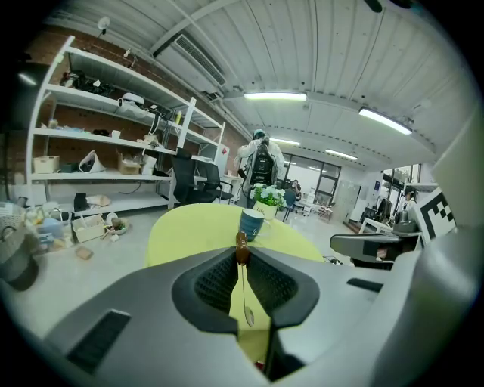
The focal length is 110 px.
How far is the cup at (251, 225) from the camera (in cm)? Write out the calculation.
Real span ≈ 7.2 cm
Opposite edges: (239, 220), (260, 229)
Span in the image = √((260 − 239)² + (229 − 220)²) = 23 px
Depth = focal length × real span / span in the image = 110 × 7.2 / 23 = 34.4 cm
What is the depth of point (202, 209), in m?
0.541
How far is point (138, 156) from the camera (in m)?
1.380
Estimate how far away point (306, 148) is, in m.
4.662
